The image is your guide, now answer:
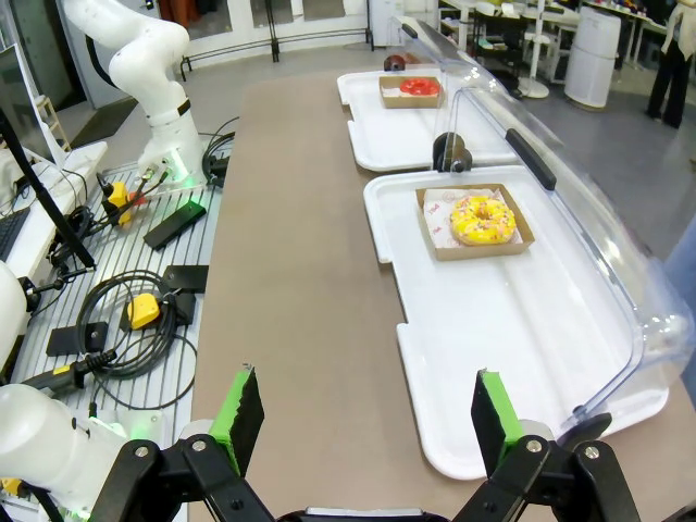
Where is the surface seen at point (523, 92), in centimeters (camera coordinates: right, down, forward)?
(146.3, -148.5, 285.8)

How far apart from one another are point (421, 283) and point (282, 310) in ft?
0.586

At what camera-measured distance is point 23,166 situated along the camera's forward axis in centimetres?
46.6

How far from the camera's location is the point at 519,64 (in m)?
2.913

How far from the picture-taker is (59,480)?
30.6cm

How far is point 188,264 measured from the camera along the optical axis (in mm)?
763

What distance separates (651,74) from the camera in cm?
364.5

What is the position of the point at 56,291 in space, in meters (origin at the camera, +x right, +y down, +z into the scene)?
(-0.667, 0.050, 0.723)

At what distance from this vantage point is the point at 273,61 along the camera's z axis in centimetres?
368.5

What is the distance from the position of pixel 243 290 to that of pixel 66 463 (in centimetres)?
32.0

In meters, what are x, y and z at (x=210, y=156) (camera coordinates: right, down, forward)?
(-0.363, -0.299, 0.962)

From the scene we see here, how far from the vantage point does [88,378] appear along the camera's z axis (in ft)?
1.887

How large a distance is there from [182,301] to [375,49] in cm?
392.5

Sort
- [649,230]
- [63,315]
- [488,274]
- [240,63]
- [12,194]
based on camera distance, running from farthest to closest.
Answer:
[240,63] → [649,230] → [12,194] → [63,315] → [488,274]

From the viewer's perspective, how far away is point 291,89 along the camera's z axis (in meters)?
0.963

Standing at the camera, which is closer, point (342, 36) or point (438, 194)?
point (438, 194)

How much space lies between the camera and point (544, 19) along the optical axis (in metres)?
2.638

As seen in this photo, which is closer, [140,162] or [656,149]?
[140,162]

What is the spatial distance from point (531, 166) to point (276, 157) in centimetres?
52.0

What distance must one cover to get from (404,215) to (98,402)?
593mm

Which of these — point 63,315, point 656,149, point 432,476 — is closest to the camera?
point 432,476

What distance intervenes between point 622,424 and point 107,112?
4564mm
